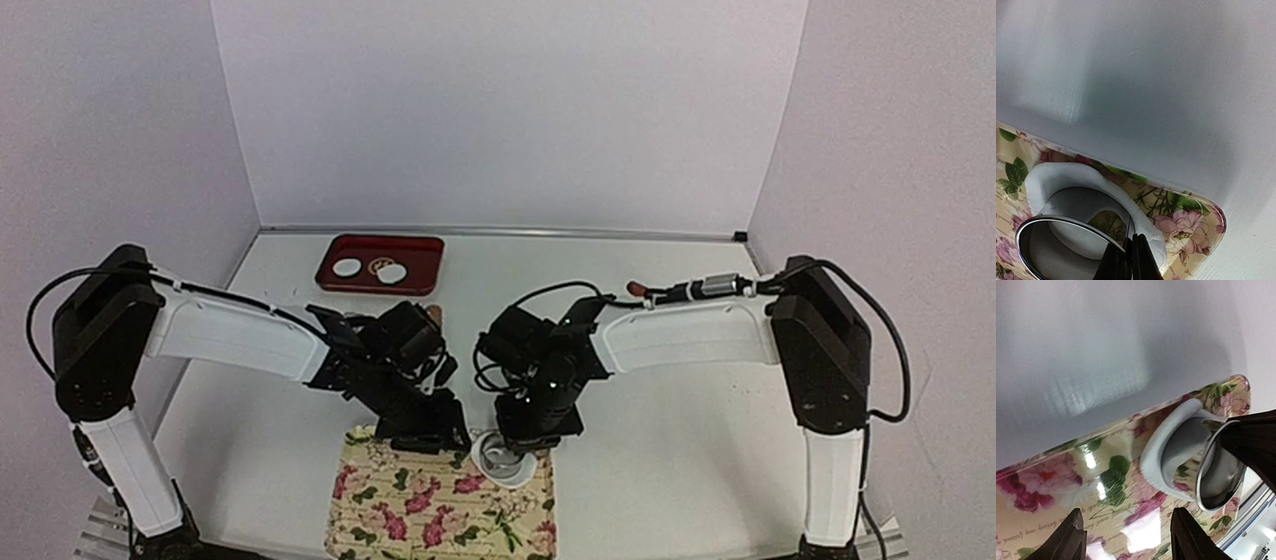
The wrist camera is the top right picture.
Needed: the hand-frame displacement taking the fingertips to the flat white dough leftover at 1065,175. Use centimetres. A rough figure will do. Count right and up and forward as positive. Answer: -4, +3, +2
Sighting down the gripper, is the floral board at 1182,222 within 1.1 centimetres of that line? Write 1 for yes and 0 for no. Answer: 0
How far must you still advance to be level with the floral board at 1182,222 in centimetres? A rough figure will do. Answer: 1
